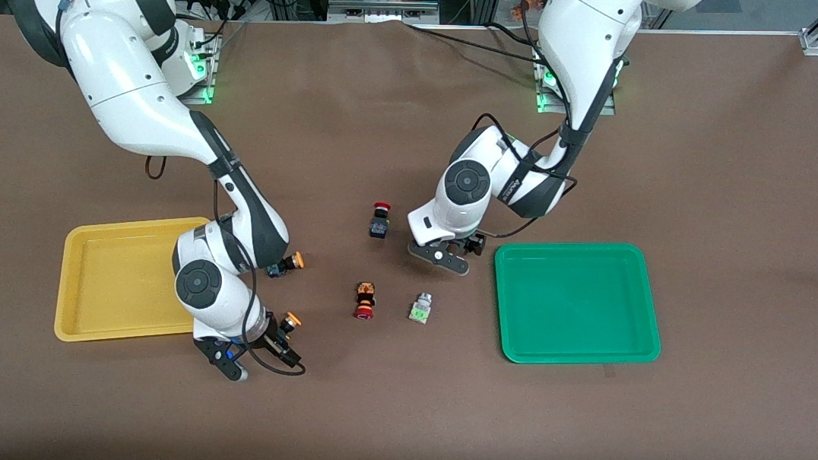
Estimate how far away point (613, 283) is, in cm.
109.8
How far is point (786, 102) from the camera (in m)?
1.258
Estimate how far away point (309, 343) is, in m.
1.058
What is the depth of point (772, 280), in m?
1.105
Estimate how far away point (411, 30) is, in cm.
129.4
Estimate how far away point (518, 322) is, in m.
1.069
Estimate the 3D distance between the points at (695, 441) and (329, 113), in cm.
108.0
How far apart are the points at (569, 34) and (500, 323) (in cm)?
58.2
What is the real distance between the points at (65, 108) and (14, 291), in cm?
48.2
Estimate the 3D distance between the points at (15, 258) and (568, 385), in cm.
124.5
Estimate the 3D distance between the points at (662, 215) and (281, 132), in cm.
92.6
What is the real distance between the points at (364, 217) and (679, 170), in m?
0.766
